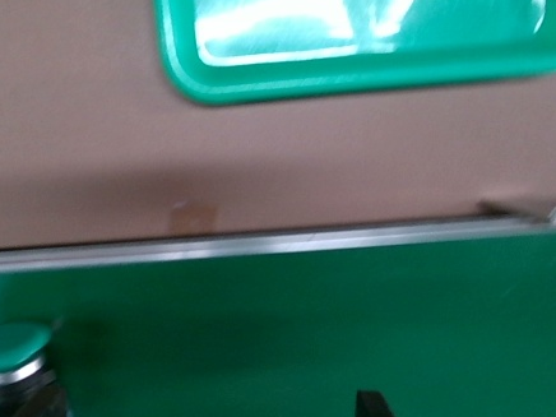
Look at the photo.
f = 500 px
[request] I want the one farther from the camera, pixel (333, 186) or pixel (222, 254). Tell me briefly.
[reply] The more distant is pixel (333, 186).
[request] How far away does pixel (116, 110) sit from the point where this was shot? Tell me briefly.
[reply] Somewhere near 295 millimeters.
[request] Tell me the distance between the camera and pixel (327, 166). Tell me briefly.
[reply] 317 millimeters from the camera.
[request] Depth reading at pixel (23, 190)? Tell me briefly.
[reply] The camera is 298 millimeters from pixel (23, 190).
[request] Let me know the depth of pixel (149, 412). Tell me briefly.
[reply] Roughly 260 millimeters.
[request] From where this photo was taken, how far away is pixel (381, 237)? Tell me briefly.
[reply] 262 millimeters, roughly.
